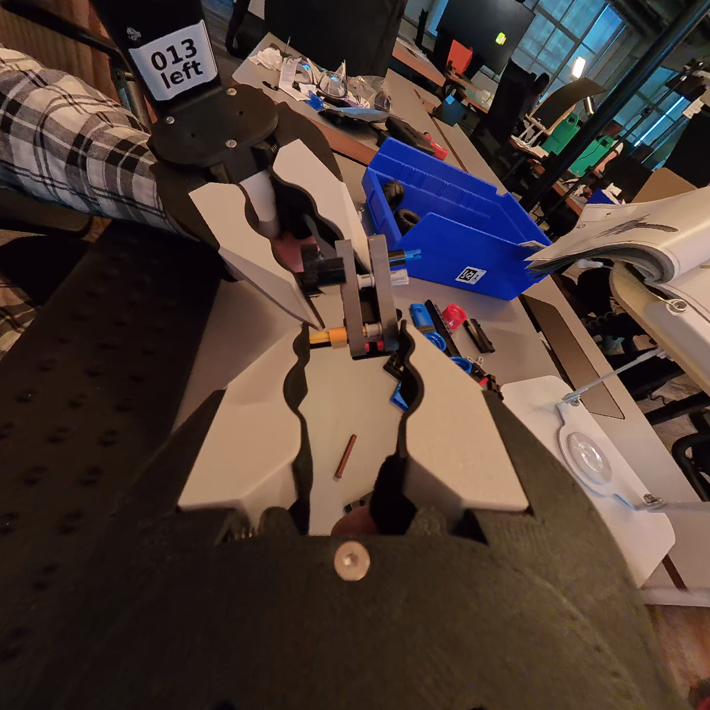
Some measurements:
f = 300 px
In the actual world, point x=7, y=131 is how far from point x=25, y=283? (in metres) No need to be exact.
0.16 m

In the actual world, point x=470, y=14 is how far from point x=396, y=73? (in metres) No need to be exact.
4.79 m

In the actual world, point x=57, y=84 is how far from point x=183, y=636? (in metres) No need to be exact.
0.35 m

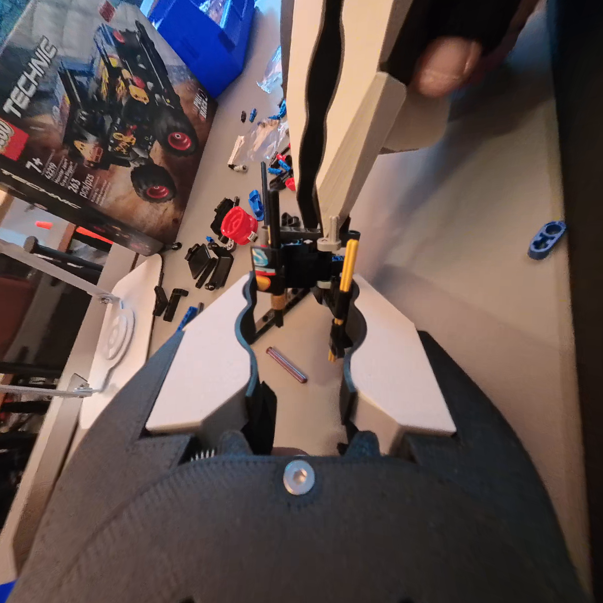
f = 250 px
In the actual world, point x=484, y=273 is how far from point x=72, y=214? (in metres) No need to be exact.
0.40 m

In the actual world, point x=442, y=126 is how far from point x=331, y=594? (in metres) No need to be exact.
0.16 m

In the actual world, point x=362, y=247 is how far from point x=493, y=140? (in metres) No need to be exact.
0.09 m

